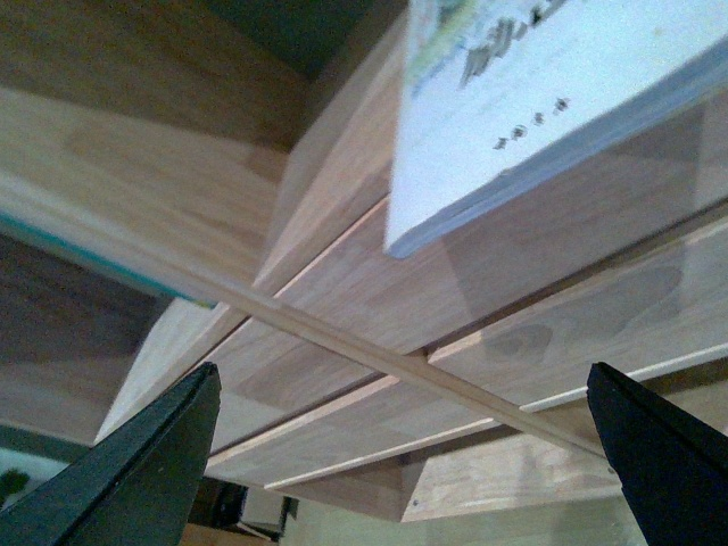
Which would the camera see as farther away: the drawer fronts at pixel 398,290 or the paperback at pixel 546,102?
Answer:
the drawer fronts
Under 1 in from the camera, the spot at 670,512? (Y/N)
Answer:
N
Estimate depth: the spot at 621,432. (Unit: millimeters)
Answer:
89 mm
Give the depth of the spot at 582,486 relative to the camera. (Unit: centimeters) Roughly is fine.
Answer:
70 cm
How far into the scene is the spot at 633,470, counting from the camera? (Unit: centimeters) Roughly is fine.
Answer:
9 cm
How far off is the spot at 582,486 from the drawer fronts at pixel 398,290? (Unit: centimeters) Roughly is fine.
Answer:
59 cm
